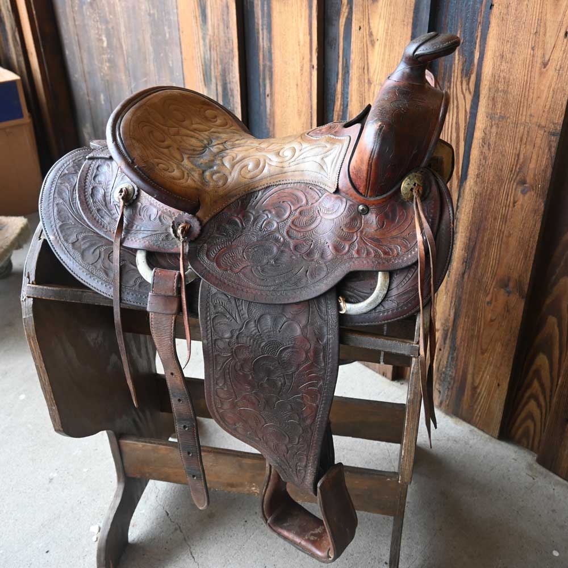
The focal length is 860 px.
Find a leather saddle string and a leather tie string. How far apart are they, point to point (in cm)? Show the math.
Leather saddle string: pixel (420, 298), depth ≈ 134.0 cm
Leather tie string: pixel (422, 340), depth ≈ 134.4 cm
Difference across the image ≈ 6.6 cm
Depth difference = 134.4 - 134.0 = 0.4 cm
Distance = √(difference across the image² + depth difference²) = √(6.6² + 0.4²) = 6.6 cm
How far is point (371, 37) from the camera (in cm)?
187.5
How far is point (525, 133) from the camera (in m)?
1.680
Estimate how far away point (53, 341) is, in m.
1.622
